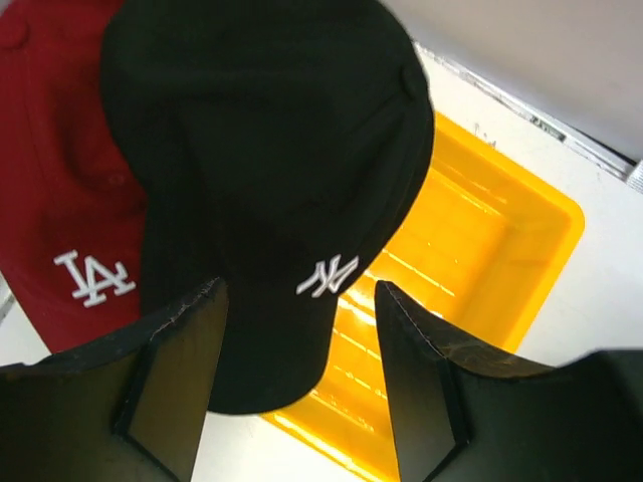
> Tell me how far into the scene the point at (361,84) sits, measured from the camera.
6.6 in
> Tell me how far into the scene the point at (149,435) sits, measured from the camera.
3.2 in
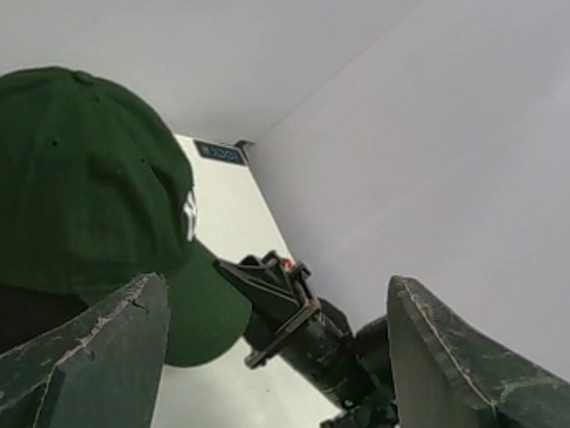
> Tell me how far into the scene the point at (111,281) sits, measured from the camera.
17.2 in
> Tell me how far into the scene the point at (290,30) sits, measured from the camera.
35.6 in
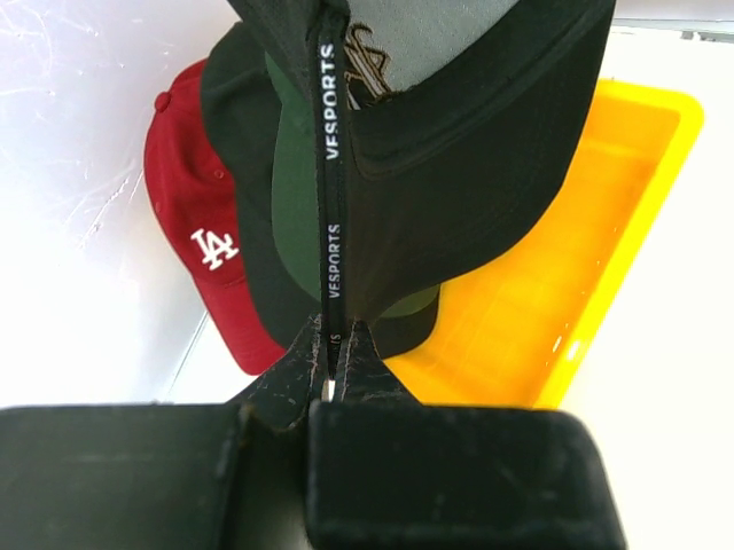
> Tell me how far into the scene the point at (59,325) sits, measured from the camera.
16.4 in
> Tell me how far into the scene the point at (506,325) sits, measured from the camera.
13.2 in
